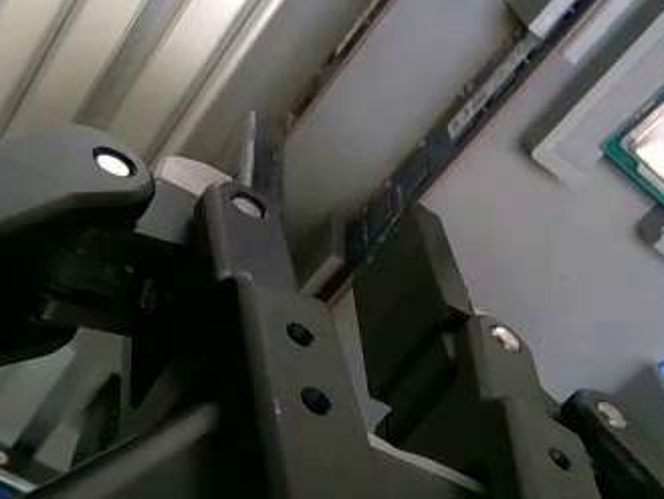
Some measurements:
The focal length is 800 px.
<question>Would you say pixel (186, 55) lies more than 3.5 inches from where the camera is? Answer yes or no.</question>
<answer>Yes.</answer>
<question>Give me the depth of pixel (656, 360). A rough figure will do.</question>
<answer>10 inches.</answer>
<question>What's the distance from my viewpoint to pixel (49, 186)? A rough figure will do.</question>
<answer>4 inches.</answer>
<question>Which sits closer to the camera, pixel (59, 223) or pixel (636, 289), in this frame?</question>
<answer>Pixel (59, 223).</answer>
